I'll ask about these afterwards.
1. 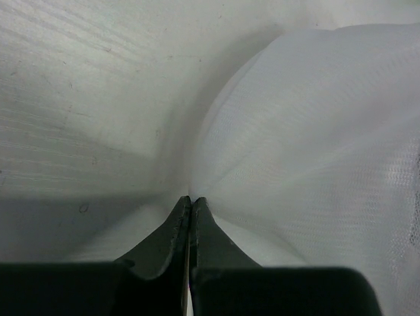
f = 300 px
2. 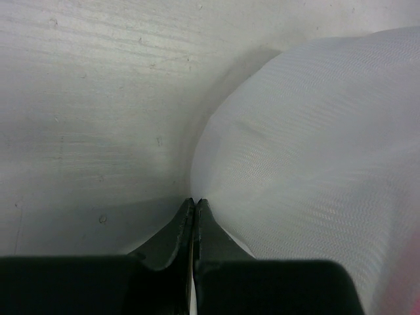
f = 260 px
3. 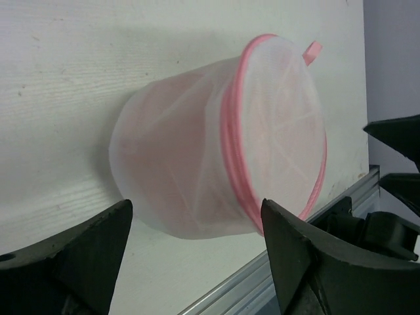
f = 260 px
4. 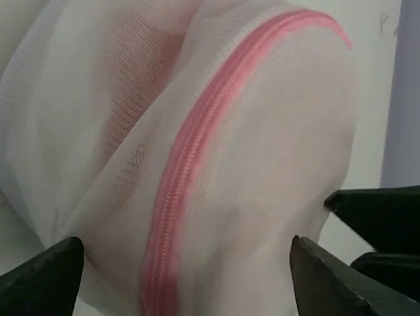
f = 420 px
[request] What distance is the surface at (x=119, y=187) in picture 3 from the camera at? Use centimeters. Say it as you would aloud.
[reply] Twenty-seven centimetres.
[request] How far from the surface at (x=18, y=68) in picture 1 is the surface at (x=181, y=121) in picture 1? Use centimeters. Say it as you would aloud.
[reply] Seven centimetres.
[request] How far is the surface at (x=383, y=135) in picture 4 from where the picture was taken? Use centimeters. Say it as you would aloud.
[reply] Seventy-one centimetres.
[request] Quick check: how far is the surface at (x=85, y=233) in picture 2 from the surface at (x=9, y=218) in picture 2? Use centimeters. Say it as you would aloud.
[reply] Three centimetres.
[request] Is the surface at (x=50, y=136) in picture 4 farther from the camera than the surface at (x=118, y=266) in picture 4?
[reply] Yes.
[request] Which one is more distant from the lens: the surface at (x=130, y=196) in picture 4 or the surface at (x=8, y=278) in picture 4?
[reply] The surface at (x=130, y=196) in picture 4.
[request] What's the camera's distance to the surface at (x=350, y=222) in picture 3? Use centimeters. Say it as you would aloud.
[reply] Fifty centimetres.
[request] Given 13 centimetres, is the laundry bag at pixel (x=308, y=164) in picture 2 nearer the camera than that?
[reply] No.
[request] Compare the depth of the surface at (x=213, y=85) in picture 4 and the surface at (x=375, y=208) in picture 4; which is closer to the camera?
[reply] The surface at (x=213, y=85) in picture 4.
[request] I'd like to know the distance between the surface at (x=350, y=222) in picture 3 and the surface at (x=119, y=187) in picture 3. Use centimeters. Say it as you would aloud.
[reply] Forty-five centimetres.
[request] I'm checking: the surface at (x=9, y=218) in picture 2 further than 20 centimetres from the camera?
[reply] No.
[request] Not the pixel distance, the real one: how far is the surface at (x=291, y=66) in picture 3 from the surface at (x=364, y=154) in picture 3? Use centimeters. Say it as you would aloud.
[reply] Fifty-seven centimetres.
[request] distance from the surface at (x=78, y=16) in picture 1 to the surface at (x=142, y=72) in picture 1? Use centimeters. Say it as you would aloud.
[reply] Three centimetres.
